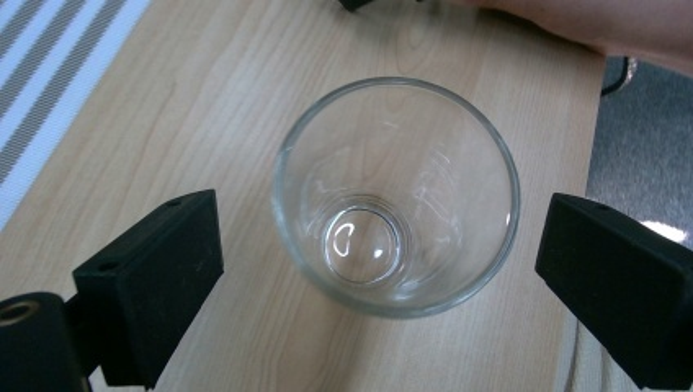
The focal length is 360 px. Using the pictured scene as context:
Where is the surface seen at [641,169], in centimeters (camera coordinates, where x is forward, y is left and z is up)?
(86.8, -72.8, 6.8)

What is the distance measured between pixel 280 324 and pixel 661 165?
1.077m

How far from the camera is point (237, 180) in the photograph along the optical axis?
0.660 ft

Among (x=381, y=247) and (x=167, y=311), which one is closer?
(x=167, y=311)

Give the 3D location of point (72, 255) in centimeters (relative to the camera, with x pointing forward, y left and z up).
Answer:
(18.5, 14.4, -3.1)

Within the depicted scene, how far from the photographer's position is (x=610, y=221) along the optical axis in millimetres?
76

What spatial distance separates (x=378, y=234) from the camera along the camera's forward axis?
0.643 feet

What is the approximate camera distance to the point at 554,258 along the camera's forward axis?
0.091 metres

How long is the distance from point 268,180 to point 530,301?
15.9cm

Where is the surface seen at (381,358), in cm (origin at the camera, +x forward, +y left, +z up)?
(18.0, -1.8, -8.3)

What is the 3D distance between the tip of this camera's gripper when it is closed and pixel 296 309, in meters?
0.095

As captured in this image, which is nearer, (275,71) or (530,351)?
(530,351)

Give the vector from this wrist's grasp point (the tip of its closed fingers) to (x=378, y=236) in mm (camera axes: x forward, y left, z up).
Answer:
(82, -8, -14)

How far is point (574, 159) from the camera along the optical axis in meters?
0.217

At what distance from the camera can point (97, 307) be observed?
60 millimetres

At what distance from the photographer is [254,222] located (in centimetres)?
19.5

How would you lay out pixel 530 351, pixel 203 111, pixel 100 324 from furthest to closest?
1. pixel 203 111
2. pixel 530 351
3. pixel 100 324

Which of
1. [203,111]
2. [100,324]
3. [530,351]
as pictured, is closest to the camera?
[100,324]

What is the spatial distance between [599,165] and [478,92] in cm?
83.4

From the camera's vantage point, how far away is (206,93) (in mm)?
214

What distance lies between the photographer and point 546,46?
0.238 metres

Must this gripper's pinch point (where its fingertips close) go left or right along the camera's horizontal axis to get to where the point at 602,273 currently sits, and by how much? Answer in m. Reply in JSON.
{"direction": "right", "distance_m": 0.046}

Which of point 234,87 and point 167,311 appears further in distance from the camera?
point 234,87

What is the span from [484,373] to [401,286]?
61 mm

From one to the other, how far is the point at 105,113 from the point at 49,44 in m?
0.061

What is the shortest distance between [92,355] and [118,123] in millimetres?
184

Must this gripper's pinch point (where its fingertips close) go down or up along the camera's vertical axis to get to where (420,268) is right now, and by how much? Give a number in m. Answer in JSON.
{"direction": "down", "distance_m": 0.031}
